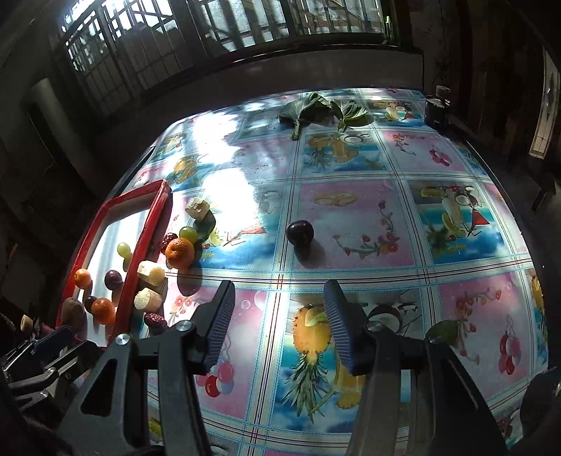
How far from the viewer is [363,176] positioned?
0.879 ft

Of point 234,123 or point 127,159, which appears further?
point 127,159

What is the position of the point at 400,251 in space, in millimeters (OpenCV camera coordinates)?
(123, 20, 191)

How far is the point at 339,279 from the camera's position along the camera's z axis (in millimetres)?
191

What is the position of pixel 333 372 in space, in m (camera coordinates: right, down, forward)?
(0.044, 0.112, 0.140)

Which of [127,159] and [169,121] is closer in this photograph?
[169,121]

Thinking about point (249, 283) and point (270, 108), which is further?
point (270, 108)

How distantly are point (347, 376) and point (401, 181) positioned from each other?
0.238 m

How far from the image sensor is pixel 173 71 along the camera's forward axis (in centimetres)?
114.7

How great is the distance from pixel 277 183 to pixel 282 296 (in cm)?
16.3

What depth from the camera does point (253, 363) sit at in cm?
15.9

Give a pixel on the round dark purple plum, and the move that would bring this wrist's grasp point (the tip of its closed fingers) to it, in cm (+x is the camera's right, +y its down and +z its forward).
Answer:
(300, 232), offset (2.1, -3.5, 8.1)

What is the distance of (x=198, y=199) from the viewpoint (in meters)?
0.273

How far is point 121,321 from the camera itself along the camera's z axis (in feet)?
0.611

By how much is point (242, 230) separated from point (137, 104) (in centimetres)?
160.9

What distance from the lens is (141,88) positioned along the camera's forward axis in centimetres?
119.6

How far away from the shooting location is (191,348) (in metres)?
0.068

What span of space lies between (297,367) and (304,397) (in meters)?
0.028
